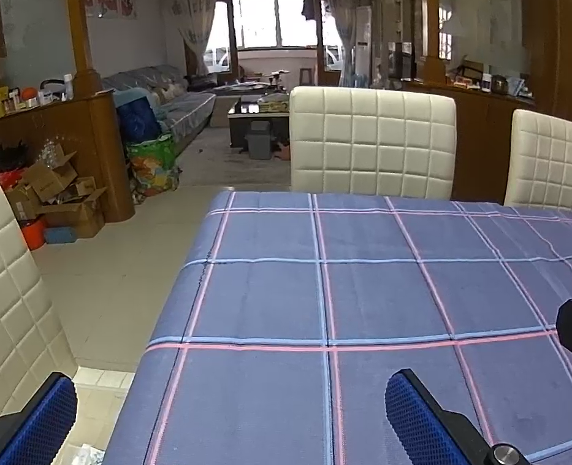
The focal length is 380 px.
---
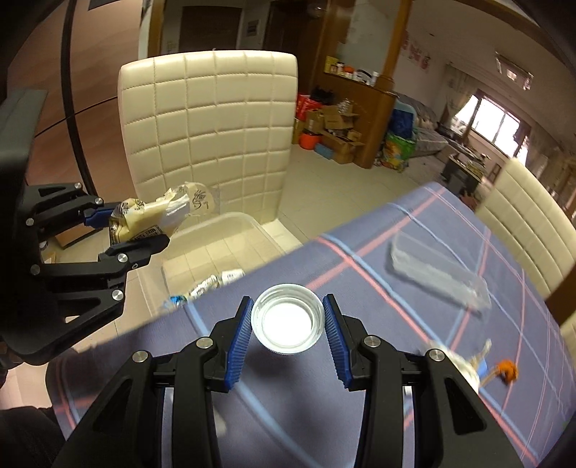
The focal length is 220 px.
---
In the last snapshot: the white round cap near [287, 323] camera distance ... 0.4 ft
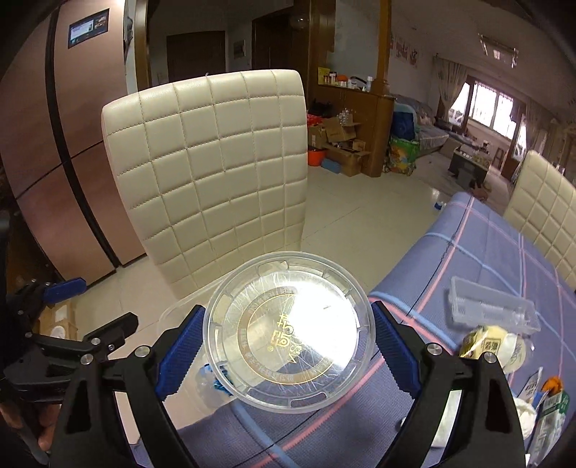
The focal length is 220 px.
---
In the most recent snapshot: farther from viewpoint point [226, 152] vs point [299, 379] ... Point [226, 152]
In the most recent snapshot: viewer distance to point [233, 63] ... 8.9 ft
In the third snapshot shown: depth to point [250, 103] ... 1.1 ft
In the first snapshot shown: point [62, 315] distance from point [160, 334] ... 4.8 ft
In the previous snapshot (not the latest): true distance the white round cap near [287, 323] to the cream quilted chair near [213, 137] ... 1.4 ft
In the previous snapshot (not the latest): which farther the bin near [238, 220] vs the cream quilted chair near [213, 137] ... The bin
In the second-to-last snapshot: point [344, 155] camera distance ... 6.7 ft
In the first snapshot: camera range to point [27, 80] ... 6.6 ft
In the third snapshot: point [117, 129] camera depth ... 0.7 ft
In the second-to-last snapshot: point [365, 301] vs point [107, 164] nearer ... Point [365, 301]
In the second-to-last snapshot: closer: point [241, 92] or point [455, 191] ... Point [241, 92]
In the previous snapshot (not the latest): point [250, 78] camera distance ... 1.2 ft
